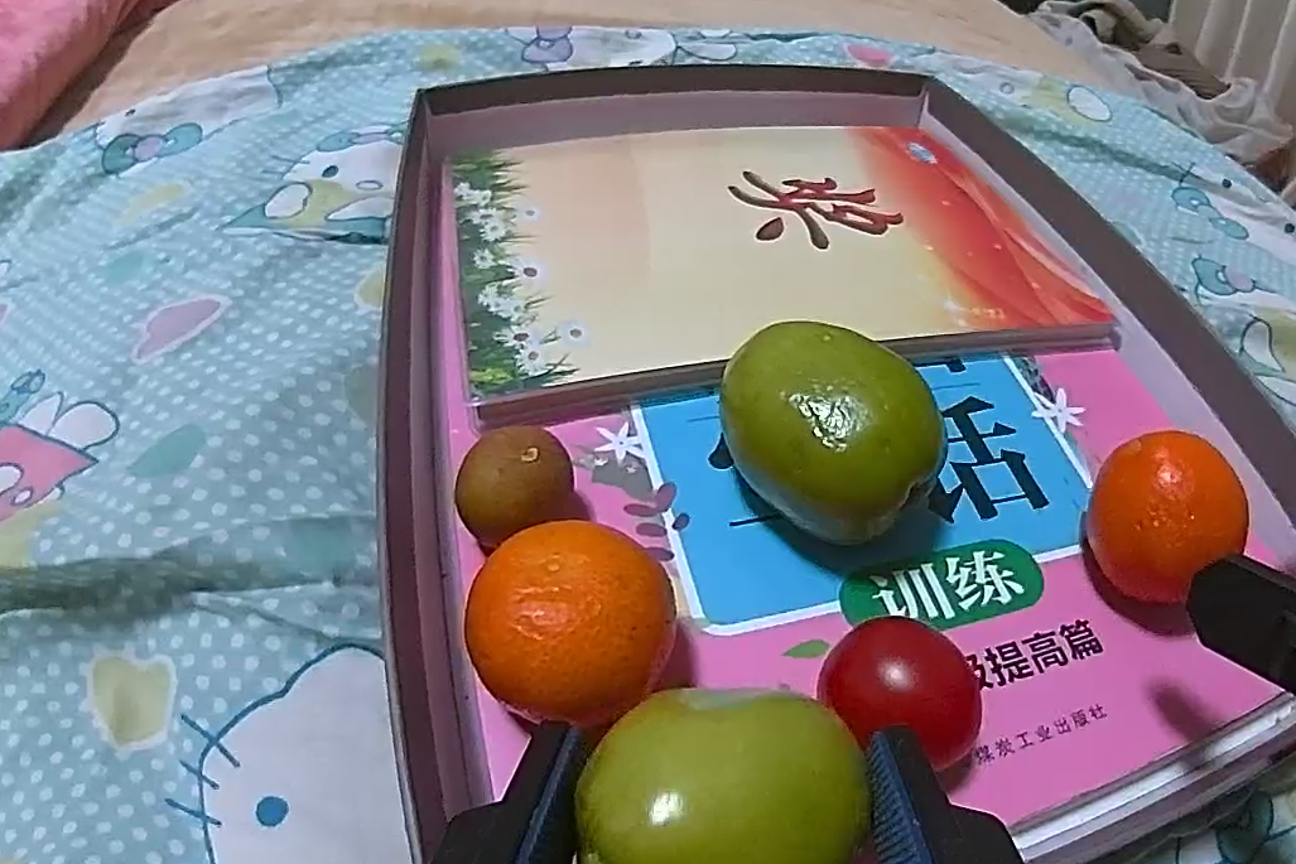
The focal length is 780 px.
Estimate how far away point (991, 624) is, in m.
0.165
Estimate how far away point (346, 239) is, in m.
0.226
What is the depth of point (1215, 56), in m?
1.219
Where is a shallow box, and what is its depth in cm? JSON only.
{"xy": [398, 464], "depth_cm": 14.4}
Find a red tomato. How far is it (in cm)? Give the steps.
Location: (902, 690)
Edge pixels: (824, 662), (982, 713)
Size in the image = √((982 − 824)² + (713 − 662)²) = 166 px
Real size ≈ 2.9 cm
Depth = focal length × real size / size in the image = 780 × 2.9 / 166 = 13.6 cm
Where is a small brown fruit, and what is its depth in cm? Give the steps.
Location: (514, 474)
Edge pixels: (455, 505), (572, 463)
Size in the image = √((572 − 455)² + (505 − 463)²) = 124 px
Real size ≈ 2.5 cm
Depth = focal length × real size / size in the image = 780 × 2.5 / 124 = 15.7 cm
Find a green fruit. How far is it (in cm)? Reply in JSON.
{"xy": [718, 840], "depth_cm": 9.2}
